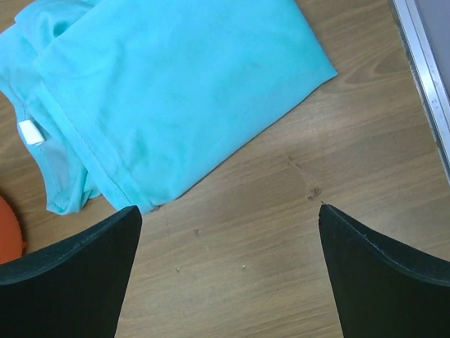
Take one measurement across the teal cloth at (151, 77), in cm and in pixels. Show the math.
Real size ~ 29.3 cm
Edge pixels: (41, 131), (297, 7)
Size in the image = sqrt((297 - 41)**2 + (131 - 7)**2) = 284 px
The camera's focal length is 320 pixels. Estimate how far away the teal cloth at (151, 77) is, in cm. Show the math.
Depth = focal length * real size / size in the image = 320 * 29.3 / 284 = 33.0 cm
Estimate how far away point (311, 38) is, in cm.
28.8
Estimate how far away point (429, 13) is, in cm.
28.8
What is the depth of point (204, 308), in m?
0.341
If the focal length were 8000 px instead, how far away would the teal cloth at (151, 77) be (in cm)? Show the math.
Depth = focal length * real size / size in the image = 8000 * 29.3 / 284 = 825.4 cm
